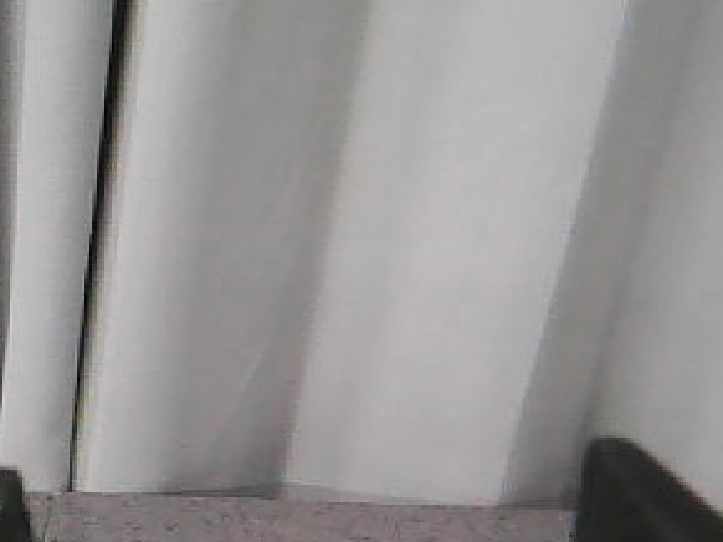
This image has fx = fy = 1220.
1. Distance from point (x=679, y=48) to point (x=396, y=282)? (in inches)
About 7.2 inches.
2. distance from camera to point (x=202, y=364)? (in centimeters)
About 64.3 centimeters.
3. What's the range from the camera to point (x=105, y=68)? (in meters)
About 0.545 meters.
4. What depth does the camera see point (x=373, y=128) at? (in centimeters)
About 61.3 centimeters.
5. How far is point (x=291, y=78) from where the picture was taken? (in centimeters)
About 58.2 centimeters.
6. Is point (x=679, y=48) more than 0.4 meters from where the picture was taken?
Yes.
